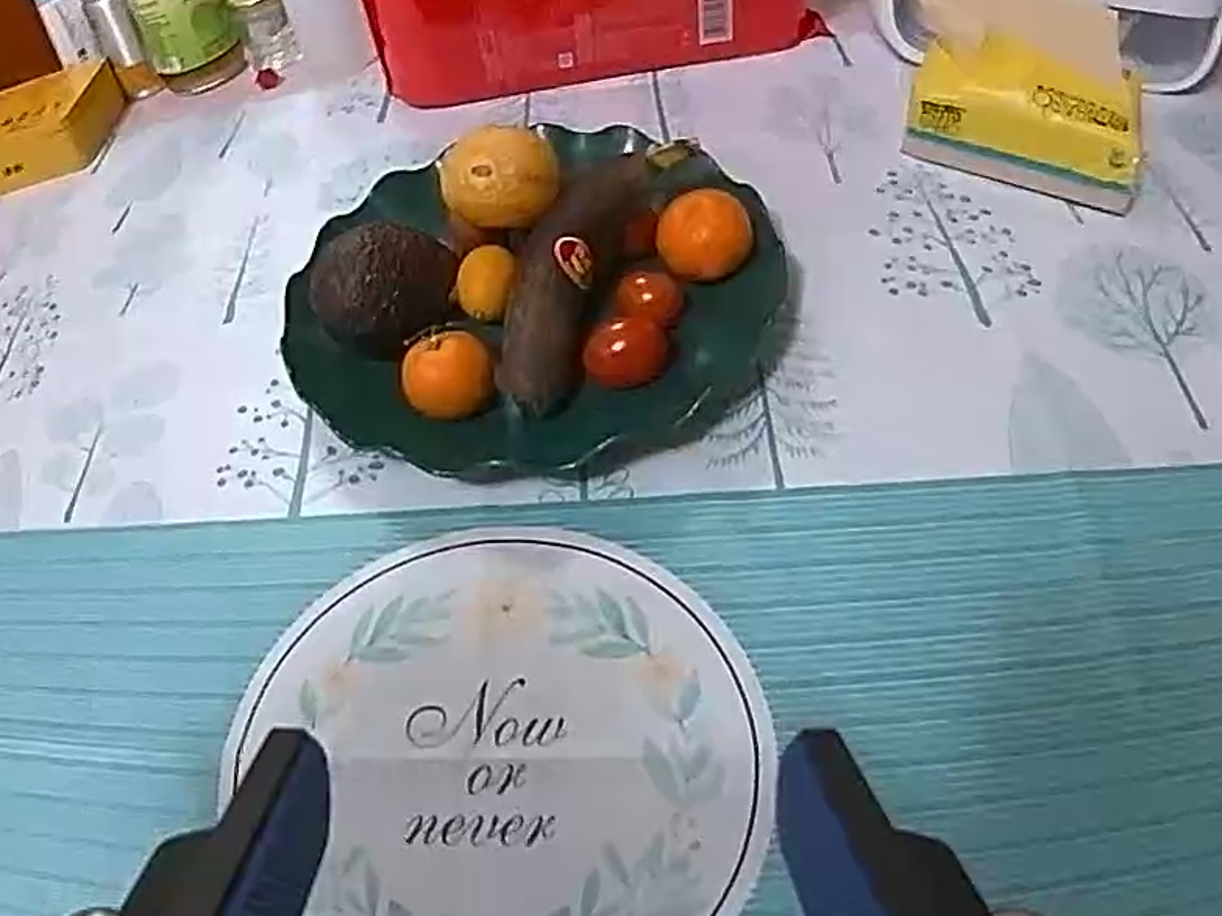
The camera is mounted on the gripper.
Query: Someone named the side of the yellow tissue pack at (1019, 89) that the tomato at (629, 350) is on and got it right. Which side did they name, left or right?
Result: left
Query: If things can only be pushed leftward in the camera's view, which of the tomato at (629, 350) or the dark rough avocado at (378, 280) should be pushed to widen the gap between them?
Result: the dark rough avocado
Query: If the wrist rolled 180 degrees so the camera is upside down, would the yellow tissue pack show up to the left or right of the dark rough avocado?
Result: left
